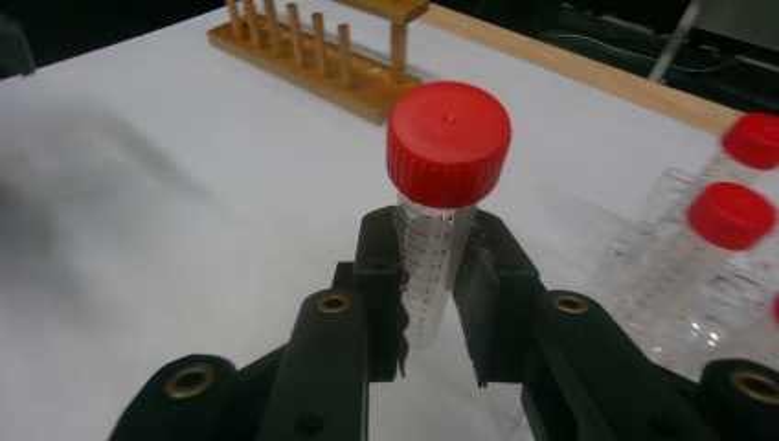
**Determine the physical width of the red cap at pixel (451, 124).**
Somewhere near 1.8 centimeters.

